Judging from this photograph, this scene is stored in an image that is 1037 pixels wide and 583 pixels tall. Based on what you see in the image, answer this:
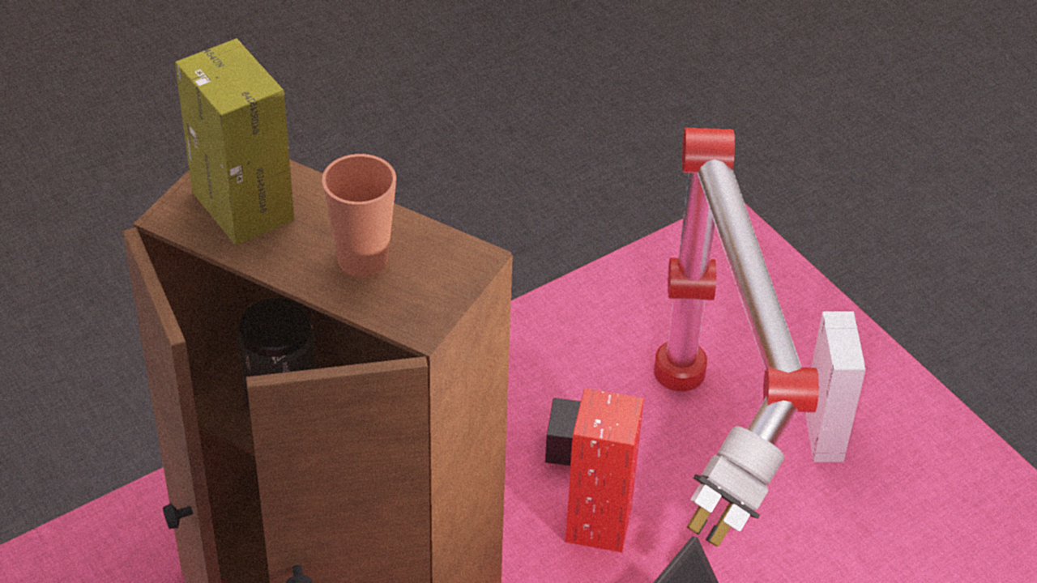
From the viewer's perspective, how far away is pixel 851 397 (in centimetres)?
234.7

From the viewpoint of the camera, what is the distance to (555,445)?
239.7 centimetres

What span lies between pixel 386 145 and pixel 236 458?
1.546 m

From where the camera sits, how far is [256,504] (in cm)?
235.9

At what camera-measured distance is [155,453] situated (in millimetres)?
3201

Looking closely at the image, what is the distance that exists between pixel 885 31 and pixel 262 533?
2.200 m

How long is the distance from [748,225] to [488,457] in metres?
0.431

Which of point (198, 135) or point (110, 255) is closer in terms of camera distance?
point (198, 135)

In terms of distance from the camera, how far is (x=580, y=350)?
2560 mm

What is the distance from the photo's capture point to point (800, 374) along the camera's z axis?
85.73 inches

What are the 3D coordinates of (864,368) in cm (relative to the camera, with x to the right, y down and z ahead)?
(41.9, 9.3, 231.0)

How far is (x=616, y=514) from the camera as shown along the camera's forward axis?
7.474 feet

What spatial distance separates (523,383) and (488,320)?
642 mm

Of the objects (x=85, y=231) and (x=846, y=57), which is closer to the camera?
(x=85, y=231)

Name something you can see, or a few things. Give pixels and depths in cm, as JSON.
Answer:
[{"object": "box", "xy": [835, 385], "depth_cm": 232.9}]

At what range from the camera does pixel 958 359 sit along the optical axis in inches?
133.69

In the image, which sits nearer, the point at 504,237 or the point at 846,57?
the point at 504,237

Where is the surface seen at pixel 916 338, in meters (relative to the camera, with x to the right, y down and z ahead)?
(0.717, 0.084, 3.430)
